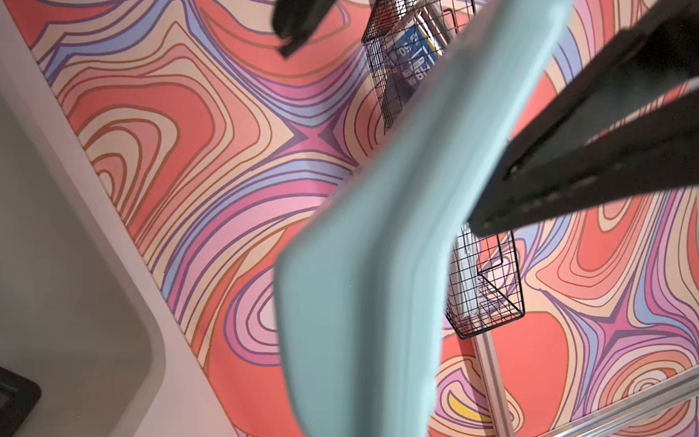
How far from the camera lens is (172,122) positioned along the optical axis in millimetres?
522

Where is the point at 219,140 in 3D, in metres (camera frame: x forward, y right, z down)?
(0.534, -0.182, -0.100)

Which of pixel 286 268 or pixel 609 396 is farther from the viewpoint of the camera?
pixel 609 396

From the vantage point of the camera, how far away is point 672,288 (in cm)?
69.3

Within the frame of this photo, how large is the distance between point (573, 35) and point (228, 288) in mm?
661

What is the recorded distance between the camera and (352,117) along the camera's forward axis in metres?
0.552

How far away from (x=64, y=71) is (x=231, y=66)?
198 millimetres

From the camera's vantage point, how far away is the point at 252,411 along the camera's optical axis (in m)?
0.605

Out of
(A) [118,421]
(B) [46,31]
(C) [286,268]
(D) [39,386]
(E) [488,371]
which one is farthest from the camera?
(E) [488,371]

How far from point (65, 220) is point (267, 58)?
15.28 inches

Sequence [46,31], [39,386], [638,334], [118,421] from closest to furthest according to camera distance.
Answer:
[118,421] → [39,386] → [46,31] → [638,334]

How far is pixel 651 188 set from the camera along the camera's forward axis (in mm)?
71

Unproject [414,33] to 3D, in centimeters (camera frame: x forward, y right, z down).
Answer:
(37.3, 6.9, -17.4)

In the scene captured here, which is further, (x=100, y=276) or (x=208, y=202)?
(x=208, y=202)

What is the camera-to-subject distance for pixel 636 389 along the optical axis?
0.723 metres

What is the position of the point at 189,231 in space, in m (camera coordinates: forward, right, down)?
(0.546, -0.234, 0.021)

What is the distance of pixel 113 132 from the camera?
51.3 cm

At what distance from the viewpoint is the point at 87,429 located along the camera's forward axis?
15.7cm

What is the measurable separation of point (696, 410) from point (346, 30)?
3.268ft

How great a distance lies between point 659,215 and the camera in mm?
660

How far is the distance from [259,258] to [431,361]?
1.745 feet

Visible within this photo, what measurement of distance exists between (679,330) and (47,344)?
3.506 feet
